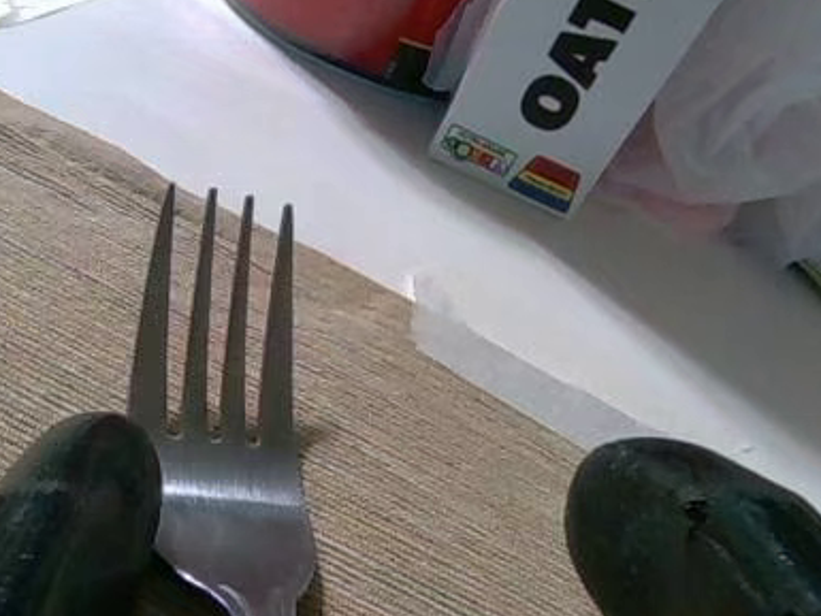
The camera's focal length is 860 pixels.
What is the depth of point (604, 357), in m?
0.193
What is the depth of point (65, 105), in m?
0.189
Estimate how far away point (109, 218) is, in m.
0.160
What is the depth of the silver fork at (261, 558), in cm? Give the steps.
Real span ≈ 1.9 cm
Edges: (174, 566), (314, 554)
Apparent span = √((314 - 174)² + (566 - 554)²) = 141 px
Distance from the camera = focal length × real span / apparent span = 860 × 1.9 / 141 = 11.6 cm
